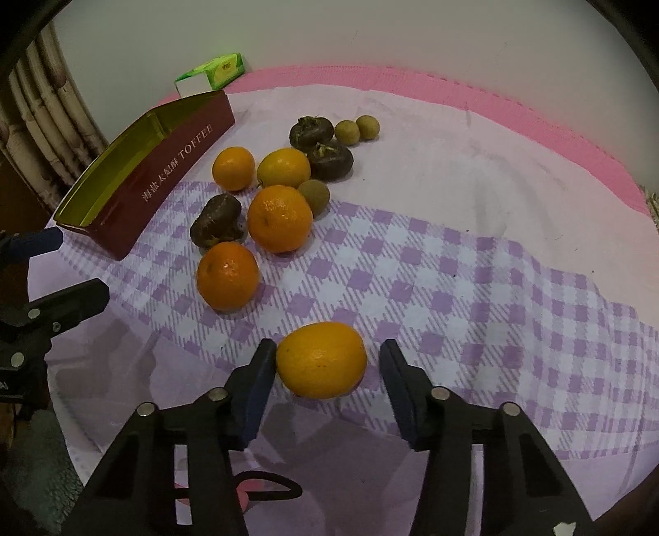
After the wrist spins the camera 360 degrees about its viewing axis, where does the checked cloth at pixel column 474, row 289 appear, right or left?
right
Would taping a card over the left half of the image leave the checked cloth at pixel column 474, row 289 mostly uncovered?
yes
